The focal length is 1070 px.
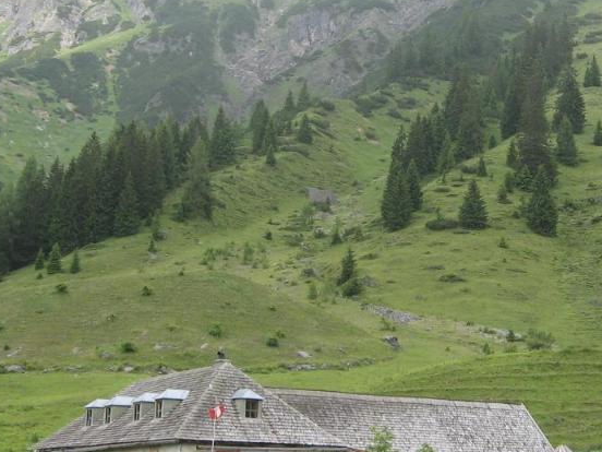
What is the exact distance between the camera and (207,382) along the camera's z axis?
5784 cm

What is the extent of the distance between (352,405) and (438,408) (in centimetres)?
574

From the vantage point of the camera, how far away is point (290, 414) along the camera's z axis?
58.1 m

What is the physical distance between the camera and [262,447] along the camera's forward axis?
5518 centimetres

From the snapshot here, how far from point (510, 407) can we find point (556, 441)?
31.0 feet

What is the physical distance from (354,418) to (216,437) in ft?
32.5

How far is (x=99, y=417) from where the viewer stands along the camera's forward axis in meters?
63.0

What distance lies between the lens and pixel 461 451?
61243 mm

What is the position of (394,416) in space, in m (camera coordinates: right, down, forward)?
(5.40, 10.91, 62.25)

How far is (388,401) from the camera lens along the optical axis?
208 feet

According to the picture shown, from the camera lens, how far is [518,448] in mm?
62951

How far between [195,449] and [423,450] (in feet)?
36.3

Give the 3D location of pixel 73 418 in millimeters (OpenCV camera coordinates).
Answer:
(-15956, 13643, 80435)

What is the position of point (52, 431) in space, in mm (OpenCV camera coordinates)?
(-16495, 13795, 76409)

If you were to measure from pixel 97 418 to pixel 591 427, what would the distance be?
3482 cm

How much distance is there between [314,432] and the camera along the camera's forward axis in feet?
188

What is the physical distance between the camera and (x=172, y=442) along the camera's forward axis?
177 ft

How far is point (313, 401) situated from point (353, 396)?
2732mm
